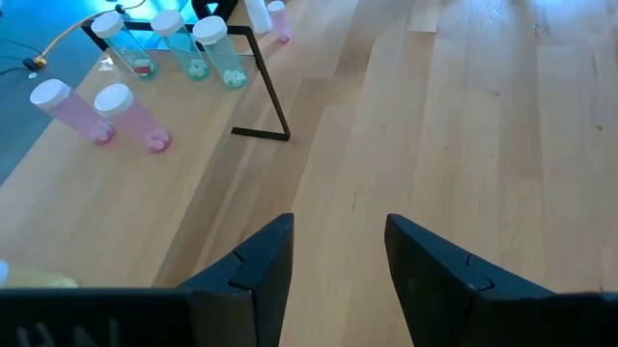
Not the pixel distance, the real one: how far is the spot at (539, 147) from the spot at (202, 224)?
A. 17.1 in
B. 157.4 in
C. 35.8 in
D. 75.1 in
A.
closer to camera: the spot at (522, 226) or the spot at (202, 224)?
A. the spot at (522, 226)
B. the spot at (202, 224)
A.
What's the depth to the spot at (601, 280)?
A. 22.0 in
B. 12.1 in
B.
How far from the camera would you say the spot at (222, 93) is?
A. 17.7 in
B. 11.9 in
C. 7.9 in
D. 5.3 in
B.
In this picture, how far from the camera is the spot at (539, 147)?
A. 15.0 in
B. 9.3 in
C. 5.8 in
A.
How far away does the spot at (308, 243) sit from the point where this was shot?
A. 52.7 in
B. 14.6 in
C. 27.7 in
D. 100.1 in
B.
